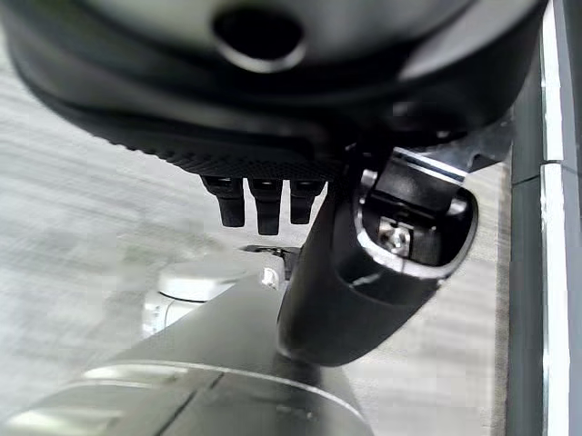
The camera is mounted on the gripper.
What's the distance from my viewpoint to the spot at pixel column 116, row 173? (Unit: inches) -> 22.5
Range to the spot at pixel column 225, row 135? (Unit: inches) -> 2.4
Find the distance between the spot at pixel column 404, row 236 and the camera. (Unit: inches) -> 2.5
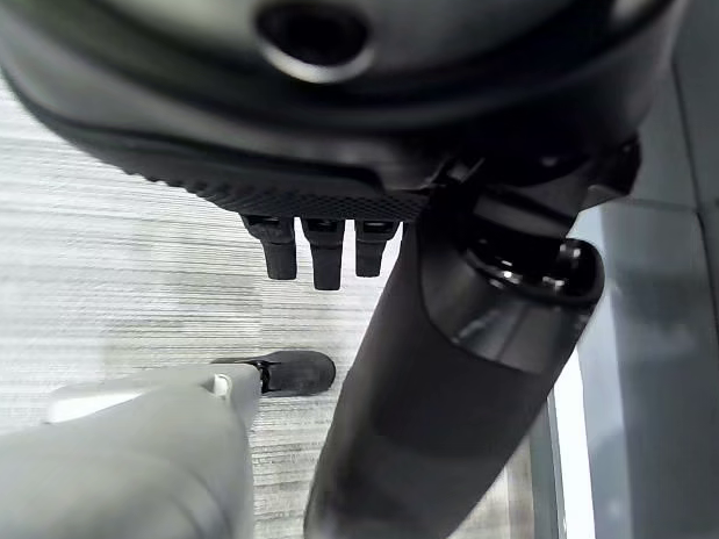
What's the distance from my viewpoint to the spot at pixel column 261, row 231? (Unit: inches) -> 5.2
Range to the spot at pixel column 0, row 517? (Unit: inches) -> 3.0
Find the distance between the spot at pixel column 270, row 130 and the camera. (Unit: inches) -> 2.3
